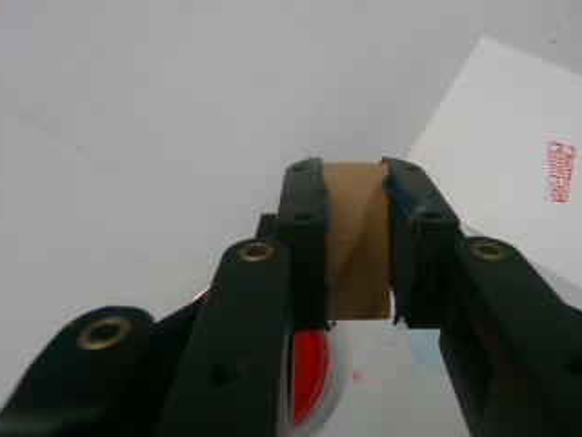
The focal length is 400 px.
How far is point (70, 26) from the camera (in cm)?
27.4
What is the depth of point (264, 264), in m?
0.07
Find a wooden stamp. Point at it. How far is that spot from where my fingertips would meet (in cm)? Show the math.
Where the fingertips would meet: pixel (348, 201), depth ~ 10.8 cm
Wooden stamp: pixel (357, 239), depth ~ 10.2 cm
Ahead = object depth - fingertip depth = 10.2 - 10.8 = -0.6 cm
Right of the fingertips ~ 0.2 cm
Down from the fingertips ~ 1.0 cm
Total distance = sqrt(ahead**2 + right**2 + down**2) = sqrt((-0.6)**2 + 0.2**2 + 1.0**2) = 1.2 cm
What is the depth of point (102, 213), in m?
0.23
